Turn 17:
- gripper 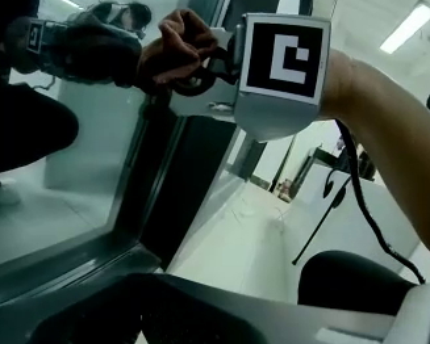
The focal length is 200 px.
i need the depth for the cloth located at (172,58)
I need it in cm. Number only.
15.6
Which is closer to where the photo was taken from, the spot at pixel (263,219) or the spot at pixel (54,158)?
spot at pixel (54,158)
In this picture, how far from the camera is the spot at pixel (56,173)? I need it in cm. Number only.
67.2
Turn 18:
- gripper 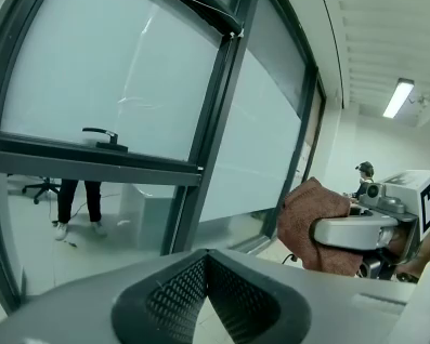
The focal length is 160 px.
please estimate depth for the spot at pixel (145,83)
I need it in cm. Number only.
58.9
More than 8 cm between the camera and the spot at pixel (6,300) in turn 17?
Yes.
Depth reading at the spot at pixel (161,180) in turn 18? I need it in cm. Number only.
72.2
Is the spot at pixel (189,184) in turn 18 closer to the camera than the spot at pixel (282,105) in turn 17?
No.
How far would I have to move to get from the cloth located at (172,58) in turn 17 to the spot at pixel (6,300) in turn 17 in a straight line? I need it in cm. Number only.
39.3
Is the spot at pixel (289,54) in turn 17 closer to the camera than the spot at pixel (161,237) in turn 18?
Yes.
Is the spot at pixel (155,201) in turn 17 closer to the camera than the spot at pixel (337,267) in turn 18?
No.
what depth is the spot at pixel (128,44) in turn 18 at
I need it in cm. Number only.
48.3
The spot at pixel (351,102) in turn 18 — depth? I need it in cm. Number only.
276.6
